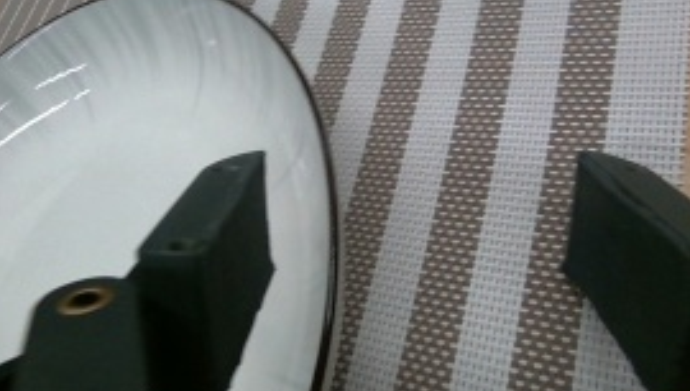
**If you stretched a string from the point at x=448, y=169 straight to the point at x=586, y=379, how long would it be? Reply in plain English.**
Estimated: 5.2 centimetres.

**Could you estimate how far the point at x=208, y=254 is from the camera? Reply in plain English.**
Close to 7.0 centimetres.

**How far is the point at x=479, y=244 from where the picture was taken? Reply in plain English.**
It's roughly 11.9 centimetres from the lens.

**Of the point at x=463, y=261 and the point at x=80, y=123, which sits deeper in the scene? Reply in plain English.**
The point at x=80, y=123.

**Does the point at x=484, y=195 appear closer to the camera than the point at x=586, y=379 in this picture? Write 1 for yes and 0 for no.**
0

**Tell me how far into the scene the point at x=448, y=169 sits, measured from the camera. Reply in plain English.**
About 12.8 centimetres.

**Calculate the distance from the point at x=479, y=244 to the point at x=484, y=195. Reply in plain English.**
Just about 1.1 centimetres.

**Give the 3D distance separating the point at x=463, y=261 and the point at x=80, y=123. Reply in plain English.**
Roughly 13.5 centimetres in a straight line.

